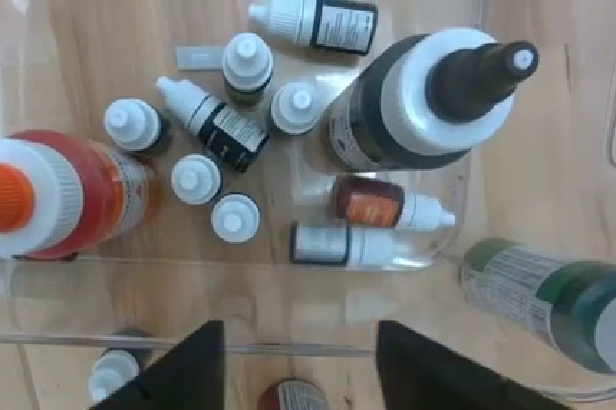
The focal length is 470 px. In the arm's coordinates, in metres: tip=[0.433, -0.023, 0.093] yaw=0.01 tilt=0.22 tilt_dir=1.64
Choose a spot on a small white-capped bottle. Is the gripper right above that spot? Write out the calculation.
Small white-capped bottle: at (138, 128)
Going straight down, the gripper lands at: (283, 266)
Gap right in the image ≈ -0.051 m
Gap up in the image ≈ 0.055 m
Image right, in the arm's axes = (cos(yaw), sin(yaw)) = (cos(0.01), sin(0.01)) = (1.000, 0.010)
Image up, in the arm's axes = (-sin(yaw), cos(yaw)) = (-0.010, 1.000)
Move = gap right · image right + gap up · image up = -0.051 · (1.000, 0.010) + 0.055 · (-0.010, 1.000) = (-0.052, 0.054) m
Goal = tip + move = (0.433, -0.023) + (-0.052, 0.054) = (0.381, 0.031) m
Distance to move = √((-0.052)² + 0.054²) = 0.075 m
Lined up (within 0.02 m)? 0.075 ≥ 0.02, so no
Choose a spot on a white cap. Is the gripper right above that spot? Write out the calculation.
White cap: at (234, 214)
Going straight down, the gripper lands at: (283, 266)
Gap right in the image ≈ -0.019 m
Gap up in the image ≈ 0.026 m
Image right, in the arm's axes = (cos(yaw), sin(yaw)) = (cos(0.01), sin(0.01)) = (1.000, 0.010)
Image up, in the arm's axes = (-sin(yaw), cos(yaw)) = (-0.010, 1.000)
Move = gap right · image right + gap up · image up = -0.019 · (1.000, 0.010) + 0.026 · (-0.010, 1.000) = (-0.019, 0.026) m
Goal = tip + move = (0.433, -0.023) + (-0.019, 0.026) = (0.414, 0.003) m
Distance to move = √((-0.019)² + 0.026²) = 0.032 m
Lined up (within 0.02 m)? 0.032 ≥ 0.02, so no
